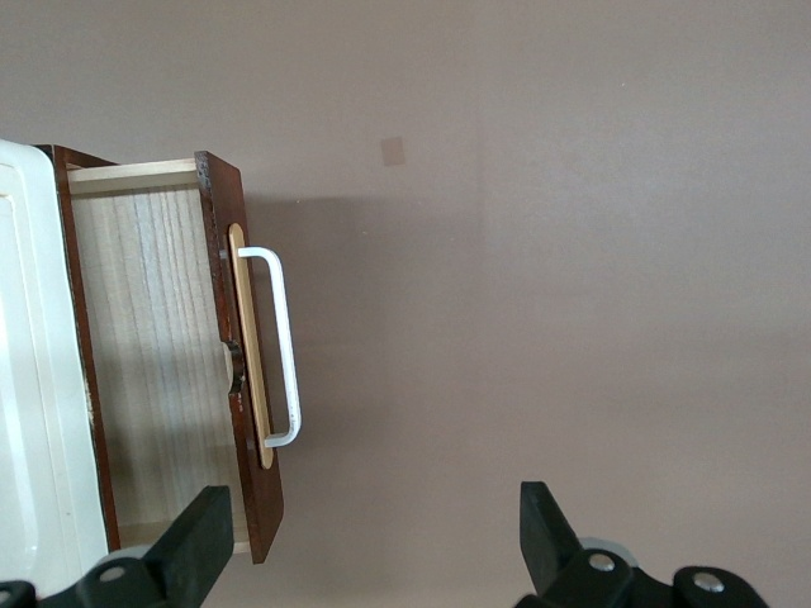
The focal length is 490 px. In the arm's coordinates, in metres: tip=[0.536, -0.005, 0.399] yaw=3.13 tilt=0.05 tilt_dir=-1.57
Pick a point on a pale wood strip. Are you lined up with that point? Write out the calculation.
Pale wood strip: pixel (250, 342)
Spot straight below the gripper: (397, 314)
Error right in the picture ≈ -0.118 m
Error up in the picture ≈ -0.002 m
Picture right, in the arm's axes = (cos(yaw), sin(yaw)) = (cos(3.13), sin(3.13)) = (-1.000, 0.012)
Picture up, in the arm's axes = (-sin(yaw), cos(yaw)) = (-0.012, -1.000)
Move = error right × picture right + error up × picture up = -0.118 × (-1.000, 0.012) + (-0.002) × (-0.012, -1.000) = (0.118, 0.001) m
Target = tip + move = (0.536, -0.005) + (0.118, 0.001) = (0.654, -0.004) m
Length of the move = √(0.118² + 0.001²) = 0.118 m
Lined up (within 0.02 m)? 0.118 ≥ 0.02, so no
